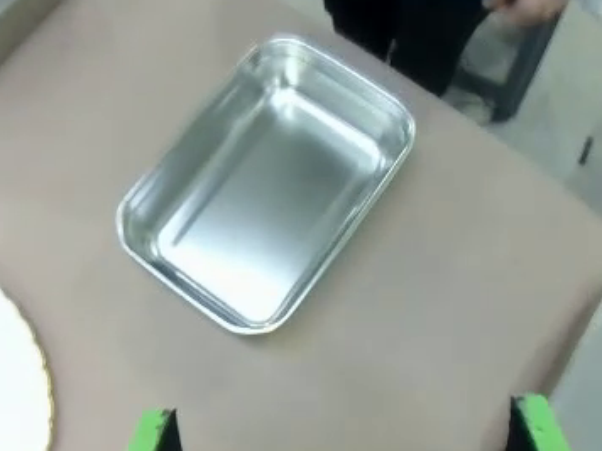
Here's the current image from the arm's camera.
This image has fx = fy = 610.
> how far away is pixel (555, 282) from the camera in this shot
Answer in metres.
Its depth is about 0.421 m.
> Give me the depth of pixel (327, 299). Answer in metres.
0.414 m, roughly.
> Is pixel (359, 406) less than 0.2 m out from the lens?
No.
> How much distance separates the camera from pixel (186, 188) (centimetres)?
Around 42.3 cm.
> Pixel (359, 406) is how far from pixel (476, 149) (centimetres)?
20.9 cm
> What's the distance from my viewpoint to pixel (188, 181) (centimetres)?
Roughly 42.1 cm from the viewpoint.
